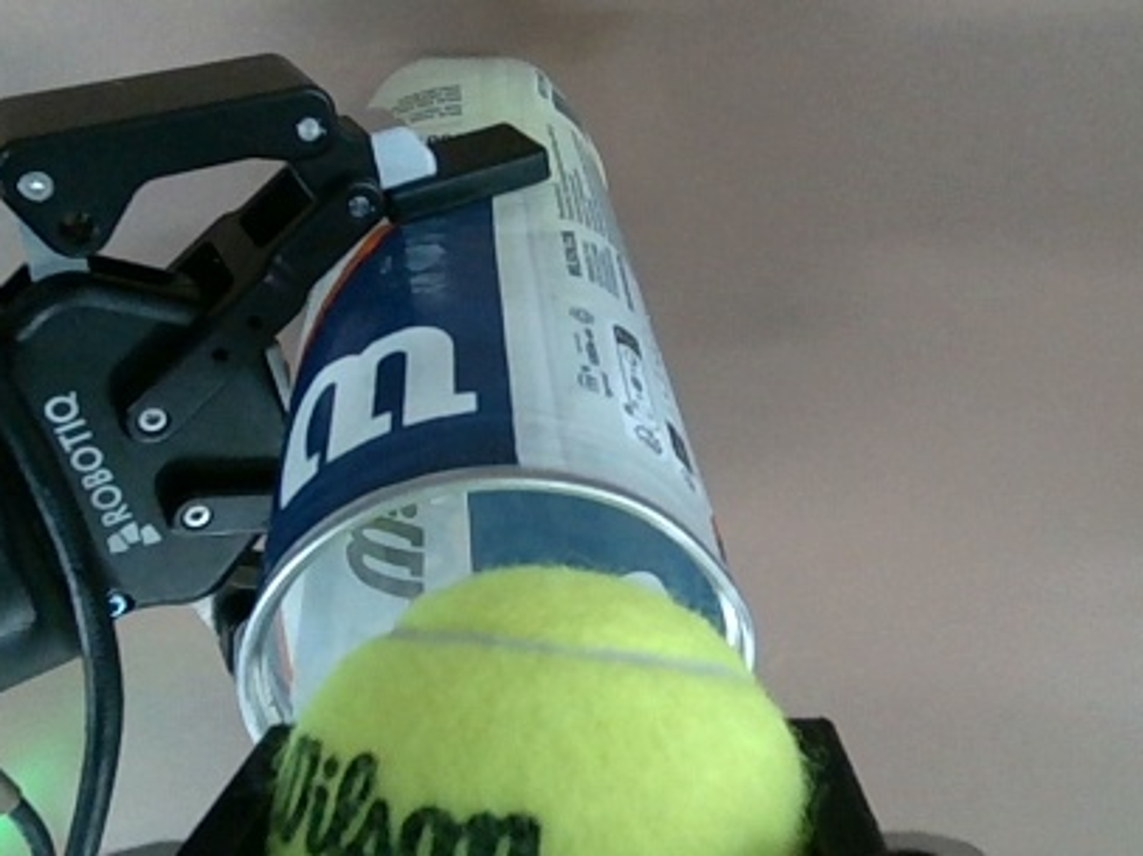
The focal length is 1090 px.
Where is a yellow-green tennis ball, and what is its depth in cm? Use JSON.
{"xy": [539, 832], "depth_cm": 11.1}
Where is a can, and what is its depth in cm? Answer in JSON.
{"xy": [488, 418], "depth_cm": 16.5}
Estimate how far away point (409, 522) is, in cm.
16.3
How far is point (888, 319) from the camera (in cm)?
37.8
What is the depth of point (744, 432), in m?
0.417
